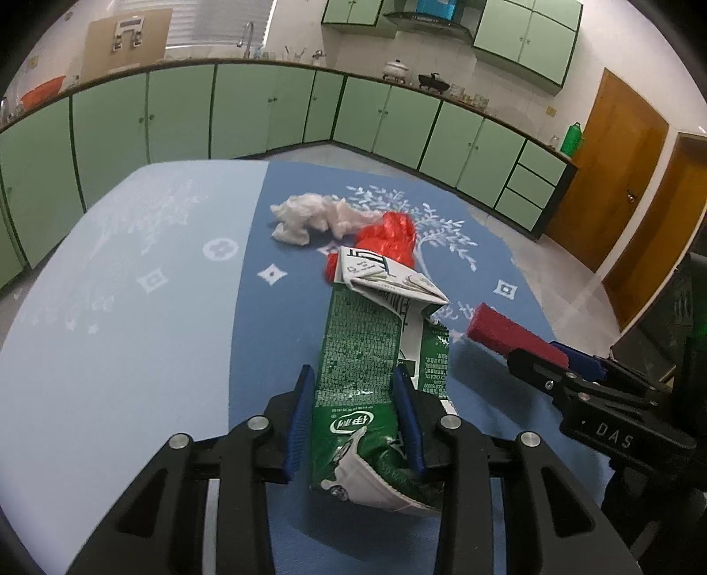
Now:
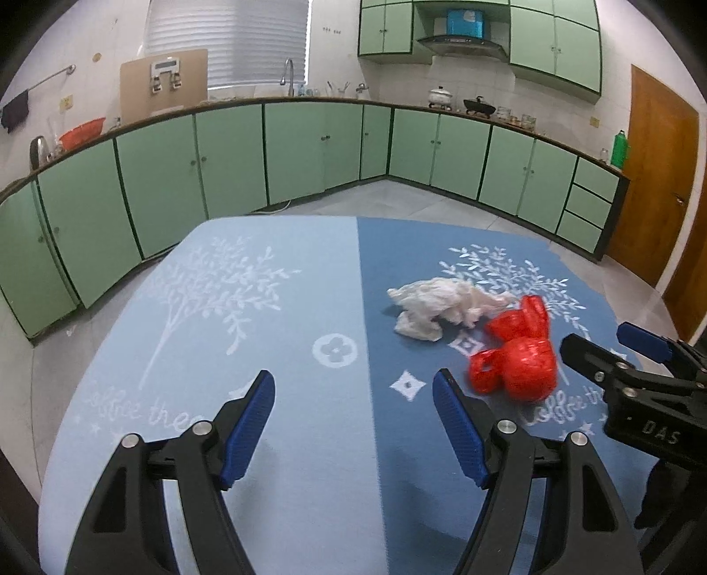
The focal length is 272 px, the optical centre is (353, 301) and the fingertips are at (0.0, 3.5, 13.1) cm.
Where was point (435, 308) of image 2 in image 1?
[300, 214]
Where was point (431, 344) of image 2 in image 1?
[300, 247]
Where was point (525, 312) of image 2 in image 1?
[385, 223]
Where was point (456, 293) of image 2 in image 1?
[321, 204]
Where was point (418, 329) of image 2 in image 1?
[291, 235]
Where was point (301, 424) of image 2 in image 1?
[182, 299]
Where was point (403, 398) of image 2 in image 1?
[265, 283]
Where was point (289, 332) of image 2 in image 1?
[189, 238]
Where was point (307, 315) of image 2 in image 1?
[206, 226]
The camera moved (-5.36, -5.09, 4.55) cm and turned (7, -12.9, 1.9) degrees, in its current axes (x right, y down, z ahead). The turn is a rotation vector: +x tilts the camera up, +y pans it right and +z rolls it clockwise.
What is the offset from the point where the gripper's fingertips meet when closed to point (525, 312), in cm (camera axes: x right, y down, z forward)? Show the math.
In image 1: (385, 223)
Lens distortion: too large to triangulate
Depth by eye ≈ 17.7 cm
Right of the camera ≈ 13.1 cm
Down from the camera ≈ 0.9 cm
Offset = (right, down, depth) - fingertips = (13.1, 0.9, 17.7) - (0.0, 3.5, 13.1) = (13.1, -2.6, 4.6) cm
If I closed now, would that point be between the fingertips? no
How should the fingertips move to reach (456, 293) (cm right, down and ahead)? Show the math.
In image 1: (321, 204)
Lens distortion: too large to triangulate
Depth by eye ≈ 19.1 cm
Right of the camera ≈ 7.6 cm
Down from the camera ≈ -0.5 cm
Offset = (right, down, depth) - fingertips = (7.6, -0.5, 19.1) - (0.0, 3.5, 13.1) = (7.6, -4.0, 6.0) cm
If I closed now, would that point be between the fingertips? no
